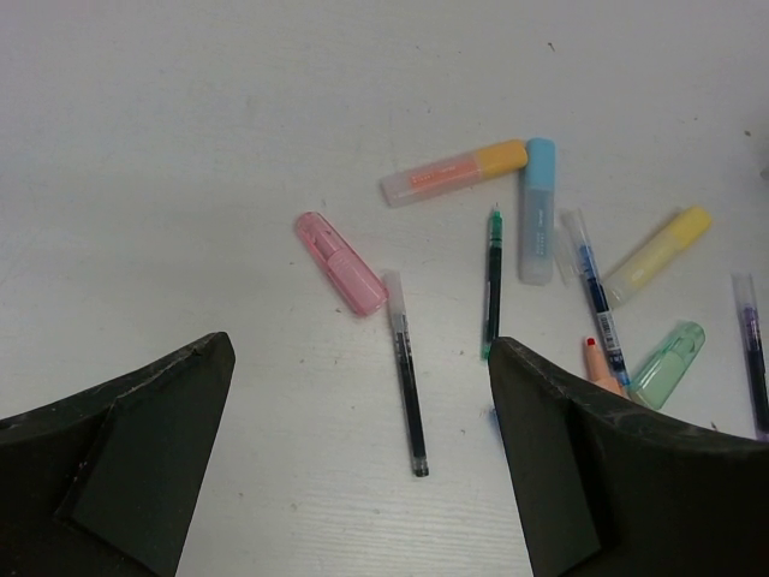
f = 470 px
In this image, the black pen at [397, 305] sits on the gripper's right.
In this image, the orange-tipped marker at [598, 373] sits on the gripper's right.
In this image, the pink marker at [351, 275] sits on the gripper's left.
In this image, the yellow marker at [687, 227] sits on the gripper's right.
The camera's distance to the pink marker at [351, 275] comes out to 33 cm.
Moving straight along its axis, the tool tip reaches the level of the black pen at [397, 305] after 13 cm.
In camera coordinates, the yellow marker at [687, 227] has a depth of 38 cm.
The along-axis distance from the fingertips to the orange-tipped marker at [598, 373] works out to 10 cm.
